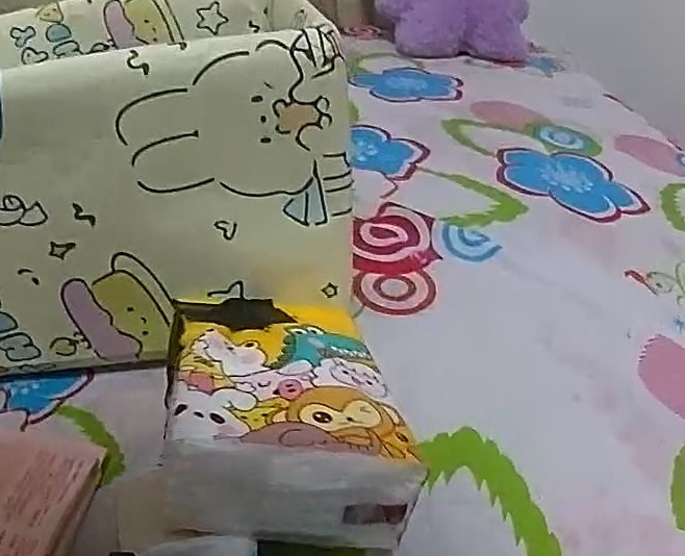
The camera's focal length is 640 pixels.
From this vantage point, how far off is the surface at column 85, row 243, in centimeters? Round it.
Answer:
16 cm
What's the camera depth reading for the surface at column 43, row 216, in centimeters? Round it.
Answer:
15 cm
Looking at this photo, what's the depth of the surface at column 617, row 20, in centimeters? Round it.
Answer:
68 cm
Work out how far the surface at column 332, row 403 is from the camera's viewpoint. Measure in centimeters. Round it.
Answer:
13 cm
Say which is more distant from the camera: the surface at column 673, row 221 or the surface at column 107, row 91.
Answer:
The surface at column 673, row 221
